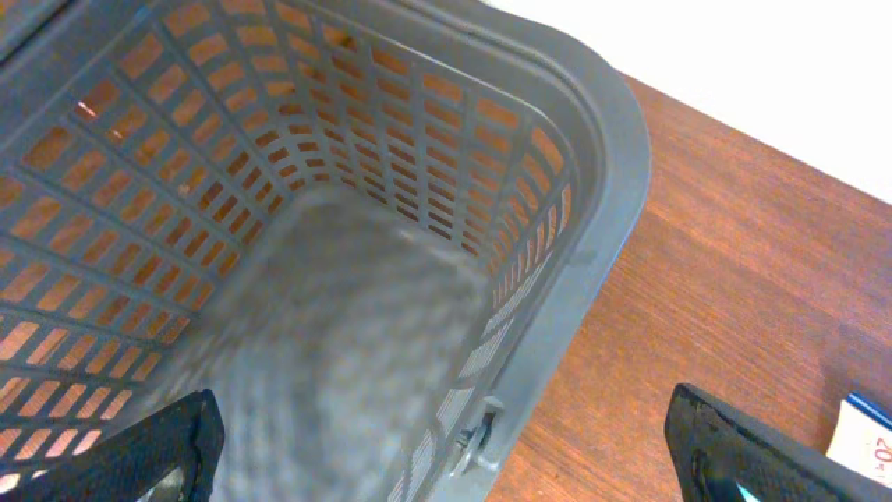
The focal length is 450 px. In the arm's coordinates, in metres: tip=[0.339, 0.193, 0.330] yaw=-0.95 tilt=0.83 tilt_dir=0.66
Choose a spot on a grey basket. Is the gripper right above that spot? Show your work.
Grey basket: at (324, 183)
Spot straight below the gripper: (451, 418)
Gap right in the image ≈ -0.133 m
Gap up in the image ≈ 0.221 m
Image right, in the arm's axes = (cos(yaw), sin(yaw)) = (cos(-0.95), sin(-0.95)) = (0.582, -0.813)
Image up, in the arm's axes = (-sin(yaw), cos(yaw)) = (0.813, 0.582)
Move = gap right × image right + gap up × image up = -0.133 × (0.582, -0.813) + 0.221 × (0.813, 0.582) = (0.102, 0.237) m
New position = tip + move = (0.339, 0.193) + (0.102, 0.237) = (0.441, 0.430) m
Length of the move = √(0.102² + 0.237²) = 0.258 m
Lined up (within 0.02 m)? 0.258 ≥ 0.02, so no
